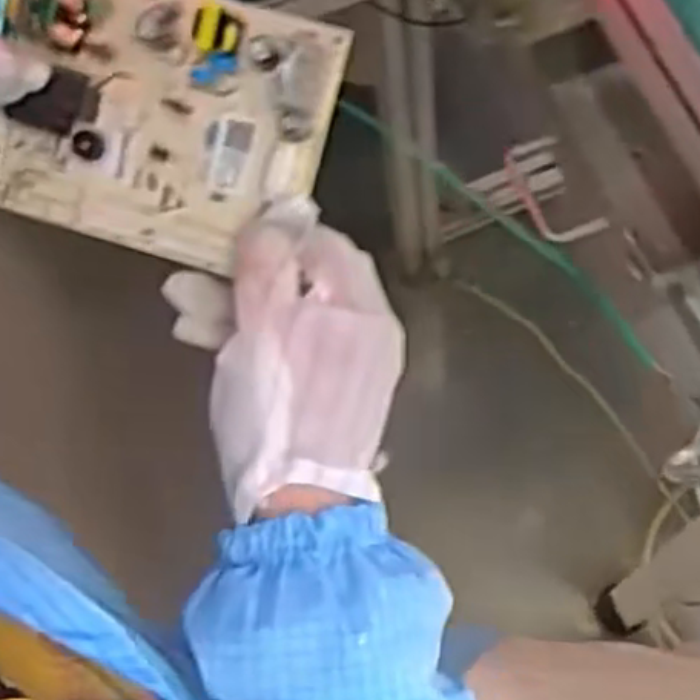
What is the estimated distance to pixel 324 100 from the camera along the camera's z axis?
379 mm

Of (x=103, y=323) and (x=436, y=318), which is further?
(x=103, y=323)

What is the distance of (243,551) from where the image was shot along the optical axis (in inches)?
13.49

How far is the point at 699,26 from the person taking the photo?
0.41 meters

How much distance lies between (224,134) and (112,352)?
111.3cm

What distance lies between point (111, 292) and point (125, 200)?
3.559 feet

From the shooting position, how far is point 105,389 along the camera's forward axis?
146.1 centimetres

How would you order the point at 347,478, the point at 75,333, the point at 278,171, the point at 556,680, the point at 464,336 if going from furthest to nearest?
the point at 75,333
the point at 464,336
the point at 556,680
the point at 278,171
the point at 347,478

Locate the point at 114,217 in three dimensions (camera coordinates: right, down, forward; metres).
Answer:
(-0.092, -0.052, 0.404)

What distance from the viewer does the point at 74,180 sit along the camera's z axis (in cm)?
40.7

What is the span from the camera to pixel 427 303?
1223 millimetres

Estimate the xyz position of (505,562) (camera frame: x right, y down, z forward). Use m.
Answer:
(0.181, 0.248, 1.137)

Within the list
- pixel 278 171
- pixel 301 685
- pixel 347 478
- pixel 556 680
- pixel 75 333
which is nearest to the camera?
pixel 301 685

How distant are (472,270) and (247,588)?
913 millimetres

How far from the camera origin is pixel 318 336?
355 millimetres

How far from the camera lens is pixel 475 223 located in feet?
3.61

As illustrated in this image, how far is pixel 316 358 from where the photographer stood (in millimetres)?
355

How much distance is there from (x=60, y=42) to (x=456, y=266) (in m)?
0.84

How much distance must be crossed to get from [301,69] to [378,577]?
18.3 cm

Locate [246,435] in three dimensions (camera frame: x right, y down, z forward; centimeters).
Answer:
(-3.5, 3.0, 34.6)

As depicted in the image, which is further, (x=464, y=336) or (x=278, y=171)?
(x=464, y=336)

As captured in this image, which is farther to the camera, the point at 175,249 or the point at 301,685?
the point at 175,249

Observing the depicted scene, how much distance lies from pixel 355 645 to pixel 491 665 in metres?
0.26
